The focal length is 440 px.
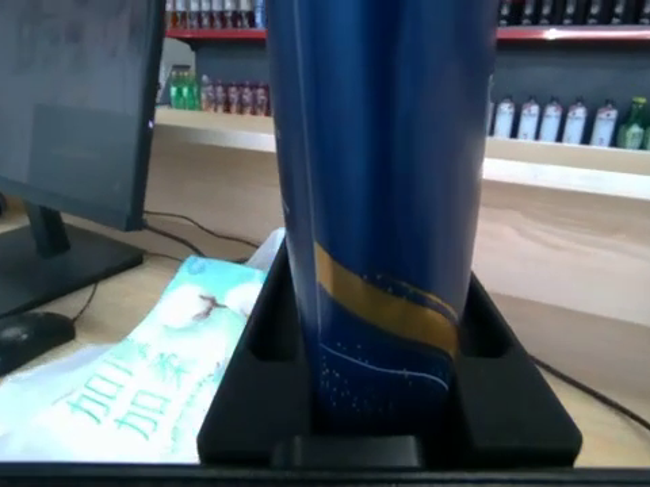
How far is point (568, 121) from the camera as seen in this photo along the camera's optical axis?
66.78 inches

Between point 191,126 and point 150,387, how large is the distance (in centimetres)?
34.4

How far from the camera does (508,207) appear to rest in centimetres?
48.1

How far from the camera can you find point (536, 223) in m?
0.473

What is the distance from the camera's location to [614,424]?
0.335 m

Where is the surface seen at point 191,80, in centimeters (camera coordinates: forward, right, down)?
(209.0, -62.9, -77.0)

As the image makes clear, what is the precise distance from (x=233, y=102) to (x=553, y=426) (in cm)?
227.0

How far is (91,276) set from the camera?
20.85 inches

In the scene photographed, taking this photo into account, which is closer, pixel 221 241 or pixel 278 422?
pixel 278 422

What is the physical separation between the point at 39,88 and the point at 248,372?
1.660 ft

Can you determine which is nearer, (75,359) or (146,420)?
(146,420)

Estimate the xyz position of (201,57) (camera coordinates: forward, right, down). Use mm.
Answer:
(2362, -661, -994)

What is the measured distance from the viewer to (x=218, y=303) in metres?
0.326

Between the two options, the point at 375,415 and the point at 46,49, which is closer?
the point at 375,415

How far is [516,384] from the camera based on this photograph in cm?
7.2

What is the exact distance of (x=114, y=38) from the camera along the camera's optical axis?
0.394m

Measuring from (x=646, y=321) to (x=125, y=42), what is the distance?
0.578 metres
